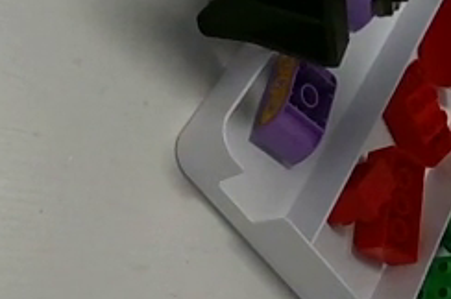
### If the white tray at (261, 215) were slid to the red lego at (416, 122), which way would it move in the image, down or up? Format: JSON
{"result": "up"}

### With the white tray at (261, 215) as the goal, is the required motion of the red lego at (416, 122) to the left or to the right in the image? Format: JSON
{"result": "left"}

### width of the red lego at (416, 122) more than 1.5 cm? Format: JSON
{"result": true}

